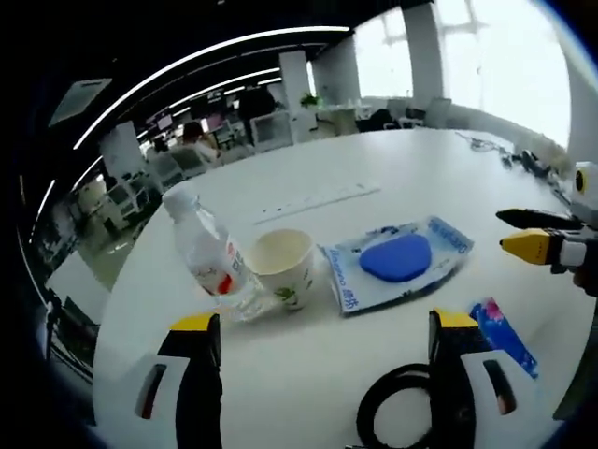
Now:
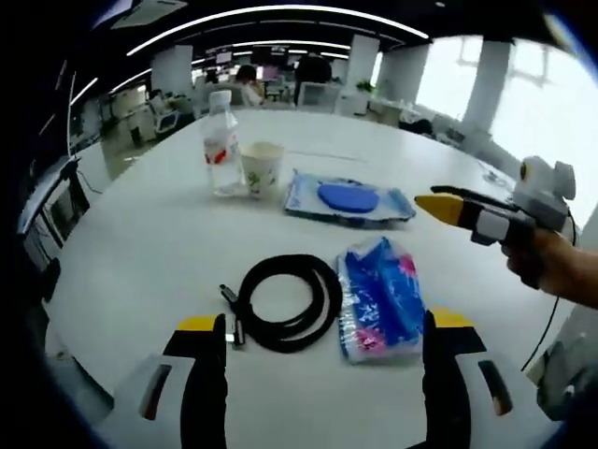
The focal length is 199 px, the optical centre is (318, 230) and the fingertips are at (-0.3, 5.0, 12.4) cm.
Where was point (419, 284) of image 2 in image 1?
[507, 320]
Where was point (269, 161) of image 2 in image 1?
[300, 267]
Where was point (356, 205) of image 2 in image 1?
[413, 265]
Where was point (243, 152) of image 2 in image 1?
[254, 268]
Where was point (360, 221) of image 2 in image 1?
[431, 286]
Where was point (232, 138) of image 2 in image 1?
[229, 253]
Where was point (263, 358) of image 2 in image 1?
out of view
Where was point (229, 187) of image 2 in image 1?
[252, 303]
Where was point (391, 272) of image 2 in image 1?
[487, 326]
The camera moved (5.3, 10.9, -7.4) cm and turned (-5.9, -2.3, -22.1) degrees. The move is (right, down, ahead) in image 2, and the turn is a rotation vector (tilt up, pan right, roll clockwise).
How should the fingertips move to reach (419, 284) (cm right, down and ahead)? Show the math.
Same point in image 1: (507, 320)
Lens distortion: too large to triangulate
Depth by eye: about 22.5 cm
Right of the camera: about 12.8 cm
Down from the camera: about 7.0 cm
Offset = (right, down, depth) - fingertips = (12.8, 7.0, 22.5) - (-0.3, 5.0, 12.4) = (13.1, 2.0, 10.1) cm
Would the fingertips close on that exact spot? no
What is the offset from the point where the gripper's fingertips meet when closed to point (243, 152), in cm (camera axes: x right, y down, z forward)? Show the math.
Same point in image 1: (254, 268)
Lens distortion: too large to triangulate
Depth by eye: about 27.5 cm
Right of the camera: about -11.7 cm
Down from the camera: about -12.0 cm
Offset = (right, down, depth) - fingertips = (-11.7, -12.0, 27.5) - (-0.3, 5.0, 12.4) = (-11.4, -17.0, 15.1) cm
Would the fingertips close on that exact spot? no
